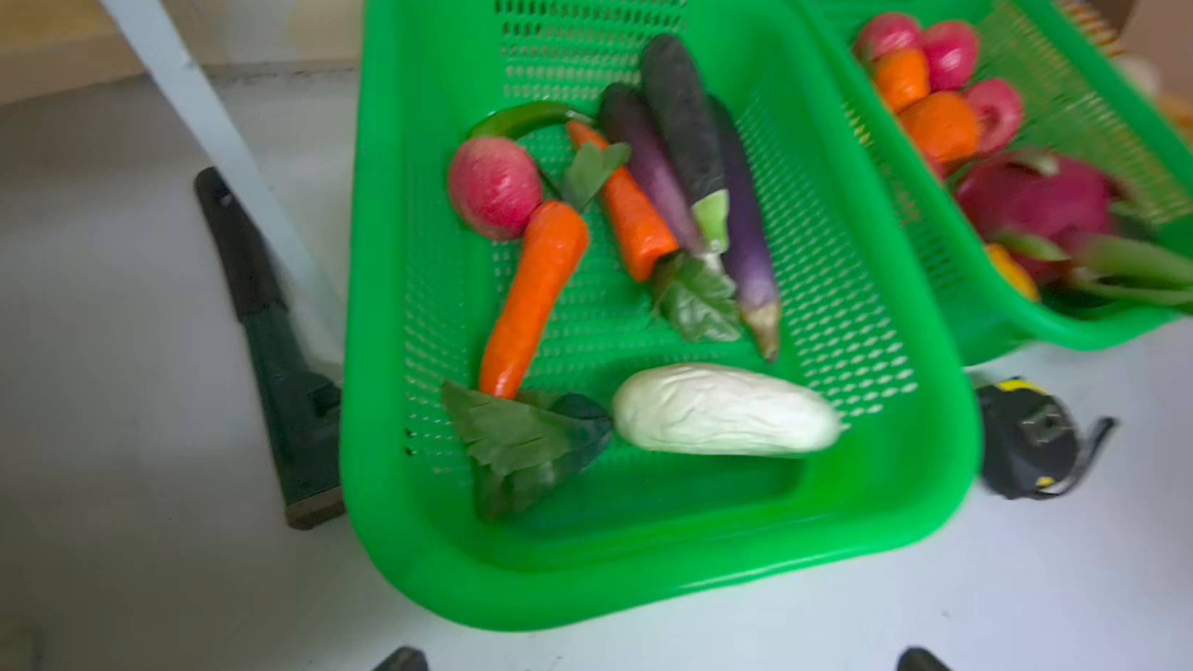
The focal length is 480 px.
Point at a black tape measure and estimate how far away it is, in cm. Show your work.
Position in the image: (1036, 460)
Edges: (1009, 497), (1052, 396)
Size in the image = √((1052 − 1009)² + (497 − 396)²) = 110 px
Physical size ≈ 7.3 cm
Depth = focal length × physical size ÷ size in the image = 480 × 7.3 ÷ 110 = 31.9 cm
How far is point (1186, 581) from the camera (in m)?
0.327
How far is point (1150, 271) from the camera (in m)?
0.270
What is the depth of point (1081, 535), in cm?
32.5
